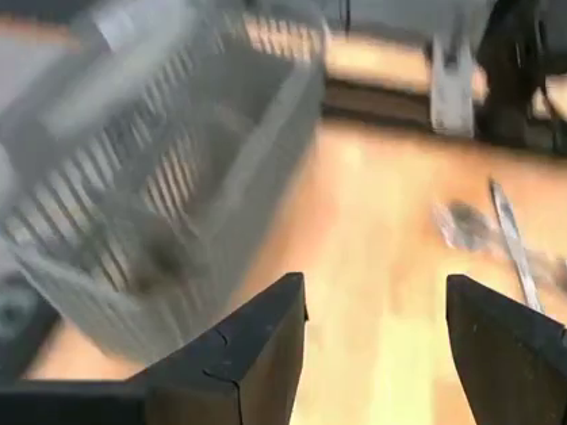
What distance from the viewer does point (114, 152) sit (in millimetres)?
305

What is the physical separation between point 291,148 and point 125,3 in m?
0.171

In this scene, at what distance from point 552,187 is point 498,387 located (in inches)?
18.04

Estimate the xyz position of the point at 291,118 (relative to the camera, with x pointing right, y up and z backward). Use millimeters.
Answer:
(8, 77, -360)

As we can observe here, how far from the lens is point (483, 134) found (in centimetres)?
48.5

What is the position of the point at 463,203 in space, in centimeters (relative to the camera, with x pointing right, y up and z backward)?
(18.8, 0.9, -43.9)

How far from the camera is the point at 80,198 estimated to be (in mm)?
288

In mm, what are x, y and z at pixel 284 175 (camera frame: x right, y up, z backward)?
(3, 34, -404)

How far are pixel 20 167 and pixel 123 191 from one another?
77mm

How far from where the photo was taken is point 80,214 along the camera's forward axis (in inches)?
11.49

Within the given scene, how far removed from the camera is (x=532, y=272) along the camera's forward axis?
386mm

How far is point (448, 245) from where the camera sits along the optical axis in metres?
0.408

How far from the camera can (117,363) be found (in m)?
0.348

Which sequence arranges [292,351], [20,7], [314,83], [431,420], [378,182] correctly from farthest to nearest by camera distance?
[20,7] > [378,182] > [314,83] > [431,420] > [292,351]

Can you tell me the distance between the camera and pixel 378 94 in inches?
21.03

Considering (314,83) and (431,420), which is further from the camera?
(314,83)

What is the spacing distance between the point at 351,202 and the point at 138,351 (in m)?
0.238

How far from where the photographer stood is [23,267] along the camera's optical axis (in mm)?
244

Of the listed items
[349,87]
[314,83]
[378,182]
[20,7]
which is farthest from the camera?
[20,7]

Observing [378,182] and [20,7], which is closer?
[378,182]

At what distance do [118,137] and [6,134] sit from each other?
0.078 m

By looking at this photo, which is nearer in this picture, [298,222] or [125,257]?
[125,257]

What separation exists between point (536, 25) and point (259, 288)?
34.8 cm
